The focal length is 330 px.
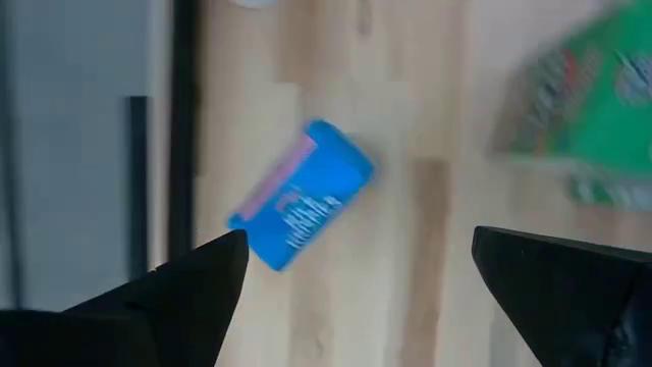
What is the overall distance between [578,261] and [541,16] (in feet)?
0.833

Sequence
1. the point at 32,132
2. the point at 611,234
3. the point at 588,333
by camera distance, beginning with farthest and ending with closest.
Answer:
the point at 32,132 → the point at 611,234 → the point at 588,333

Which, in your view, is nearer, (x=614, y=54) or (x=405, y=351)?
(x=614, y=54)

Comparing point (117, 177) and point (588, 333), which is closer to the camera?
point (588, 333)

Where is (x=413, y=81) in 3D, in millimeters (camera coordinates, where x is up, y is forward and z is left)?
(85, 267, -68)

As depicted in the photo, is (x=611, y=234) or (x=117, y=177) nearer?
(x=611, y=234)

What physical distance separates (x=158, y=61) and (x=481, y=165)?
296mm

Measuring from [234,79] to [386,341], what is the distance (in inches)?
10.46

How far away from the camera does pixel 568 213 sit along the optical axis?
0.254 meters

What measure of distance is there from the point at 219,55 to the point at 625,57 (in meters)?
0.278

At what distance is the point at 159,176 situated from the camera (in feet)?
0.971

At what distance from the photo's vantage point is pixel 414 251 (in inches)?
10.87

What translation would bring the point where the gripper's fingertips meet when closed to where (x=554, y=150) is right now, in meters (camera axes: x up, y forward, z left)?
(0.038, 0.060, -0.107)

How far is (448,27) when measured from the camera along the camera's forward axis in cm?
26.0

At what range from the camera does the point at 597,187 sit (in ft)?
0.776

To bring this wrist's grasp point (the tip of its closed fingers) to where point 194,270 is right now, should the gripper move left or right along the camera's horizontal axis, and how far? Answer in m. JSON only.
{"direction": "left", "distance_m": 0.041}

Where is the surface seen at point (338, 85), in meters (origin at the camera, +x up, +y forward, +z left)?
(0.085, 0.277, -0.008)

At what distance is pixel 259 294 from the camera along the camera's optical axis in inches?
11.89

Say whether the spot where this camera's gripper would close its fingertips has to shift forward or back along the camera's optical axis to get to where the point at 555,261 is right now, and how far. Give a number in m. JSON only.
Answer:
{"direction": "back", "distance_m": 0.037}

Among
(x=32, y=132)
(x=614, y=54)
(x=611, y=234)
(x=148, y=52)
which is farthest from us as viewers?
(x=32, y=132)

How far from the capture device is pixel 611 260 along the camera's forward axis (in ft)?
0.224

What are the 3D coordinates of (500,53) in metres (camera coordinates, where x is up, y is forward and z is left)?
(0.103, 0.255, -0.134)

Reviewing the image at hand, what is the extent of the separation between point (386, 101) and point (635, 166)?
0.168 m

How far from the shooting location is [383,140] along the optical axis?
0.274 m

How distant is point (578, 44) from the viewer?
177mm

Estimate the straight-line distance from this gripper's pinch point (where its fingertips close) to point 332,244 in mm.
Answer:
181
